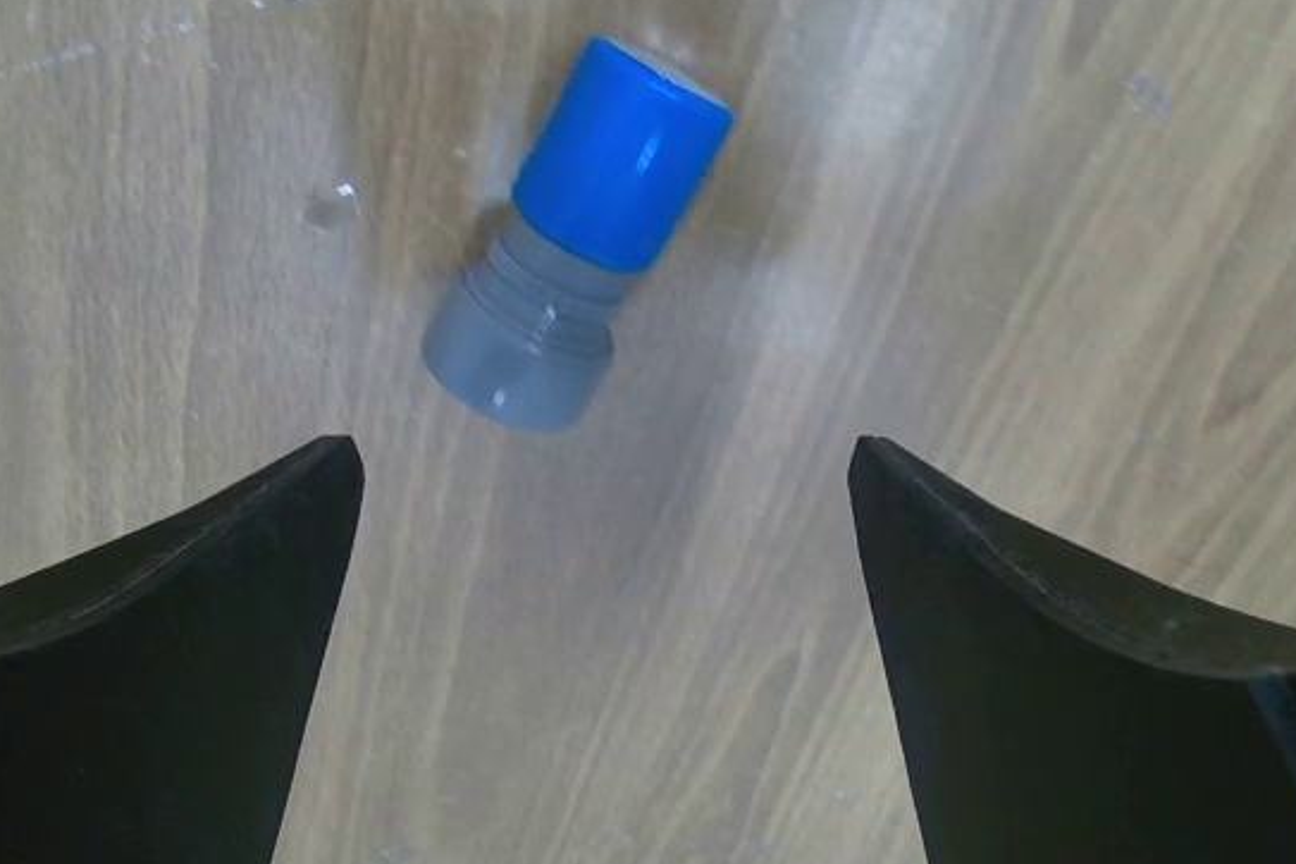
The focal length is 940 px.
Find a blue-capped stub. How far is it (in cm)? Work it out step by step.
Position in the image: (614, 173)
Endpoints: (570, 252), (669, 67)
Apparent size = sqrt((669 - 570)^2 + (252 - 67)^2) = 210 px
Physical size: about 3.3 cm
Distance = focal length * physical size / apparent size = 940 * 3.3 / 210 = 14.8 cm
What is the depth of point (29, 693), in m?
0.07
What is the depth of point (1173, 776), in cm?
6.0
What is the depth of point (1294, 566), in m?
0.23
